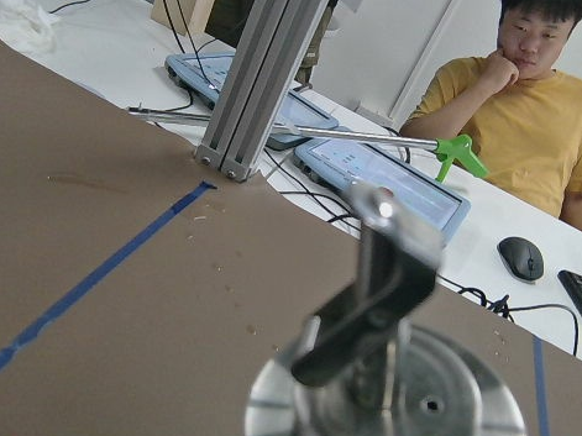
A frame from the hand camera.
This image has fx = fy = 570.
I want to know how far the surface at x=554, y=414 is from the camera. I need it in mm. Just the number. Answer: 543
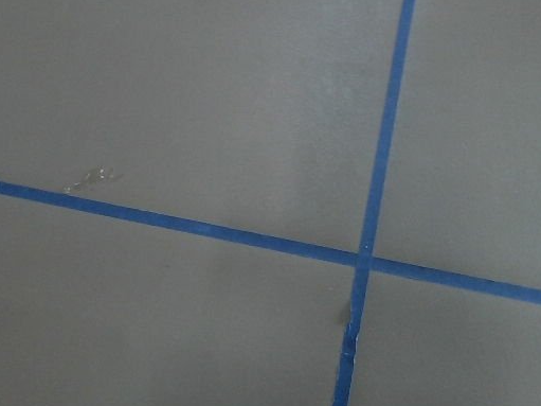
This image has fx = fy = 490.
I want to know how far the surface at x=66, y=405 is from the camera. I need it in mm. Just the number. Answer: 335
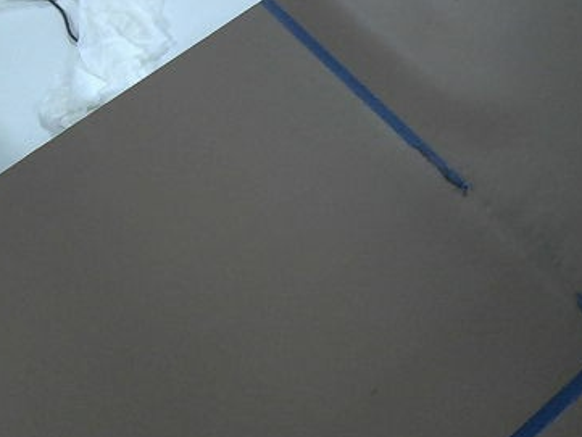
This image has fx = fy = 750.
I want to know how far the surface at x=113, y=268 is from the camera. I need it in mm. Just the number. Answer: 547
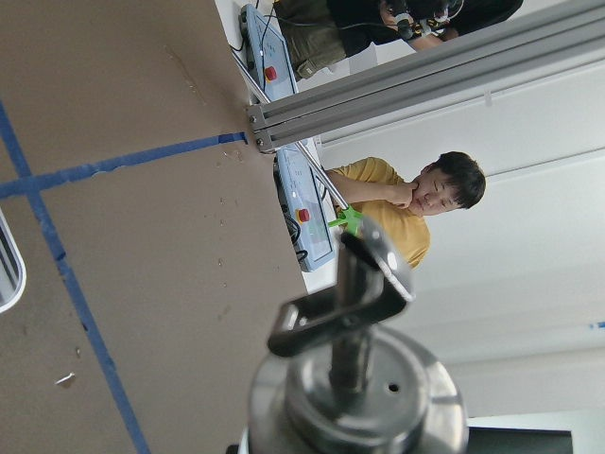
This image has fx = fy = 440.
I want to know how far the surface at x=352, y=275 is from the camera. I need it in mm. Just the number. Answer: 161
